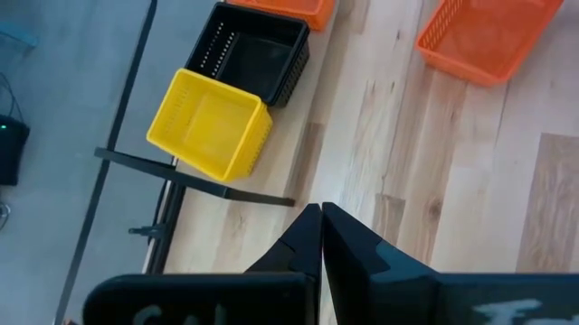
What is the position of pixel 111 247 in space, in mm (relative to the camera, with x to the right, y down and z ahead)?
(-1056, 481, 1697)

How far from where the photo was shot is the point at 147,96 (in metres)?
1.791

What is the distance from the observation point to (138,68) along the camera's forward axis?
73.36 inches

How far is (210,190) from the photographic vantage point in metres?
0.286

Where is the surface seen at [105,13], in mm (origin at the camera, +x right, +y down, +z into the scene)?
(-1350, -1097, 2090)

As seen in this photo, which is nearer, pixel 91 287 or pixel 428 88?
pixel 428 88

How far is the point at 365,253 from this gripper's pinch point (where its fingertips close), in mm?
43

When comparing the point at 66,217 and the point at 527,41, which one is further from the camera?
the point at 66,217

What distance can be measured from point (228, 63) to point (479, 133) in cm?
36.9

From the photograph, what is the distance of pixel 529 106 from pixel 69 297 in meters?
2.322

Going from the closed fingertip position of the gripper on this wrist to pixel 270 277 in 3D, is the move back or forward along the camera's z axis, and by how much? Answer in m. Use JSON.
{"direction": "back", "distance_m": 0.074}

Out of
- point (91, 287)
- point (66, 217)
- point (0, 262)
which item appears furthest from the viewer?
point (0, 262)

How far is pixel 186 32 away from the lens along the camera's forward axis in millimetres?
1768

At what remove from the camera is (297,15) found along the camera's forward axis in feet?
1.264

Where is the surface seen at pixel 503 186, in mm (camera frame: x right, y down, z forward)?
(257, 25, 353)

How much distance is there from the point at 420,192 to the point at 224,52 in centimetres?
35.3

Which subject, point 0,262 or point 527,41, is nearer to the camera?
point 527,41

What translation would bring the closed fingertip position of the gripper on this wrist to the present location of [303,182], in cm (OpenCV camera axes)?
(0.7, 0.7, 33.5)

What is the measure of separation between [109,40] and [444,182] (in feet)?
7.800

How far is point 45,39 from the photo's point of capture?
7.552 ft

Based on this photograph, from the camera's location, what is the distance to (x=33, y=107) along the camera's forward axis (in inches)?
86.59

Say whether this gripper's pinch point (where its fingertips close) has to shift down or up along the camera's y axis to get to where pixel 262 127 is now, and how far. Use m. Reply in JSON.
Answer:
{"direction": "up", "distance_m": 0.070}

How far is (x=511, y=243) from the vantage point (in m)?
0.341

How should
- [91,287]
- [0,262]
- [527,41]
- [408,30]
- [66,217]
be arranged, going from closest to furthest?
[527,41], [408,30], [91,287], [66,217], [0,262]

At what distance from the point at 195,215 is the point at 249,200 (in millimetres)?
217

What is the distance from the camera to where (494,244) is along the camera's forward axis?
34.6cm

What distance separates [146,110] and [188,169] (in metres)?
1.534
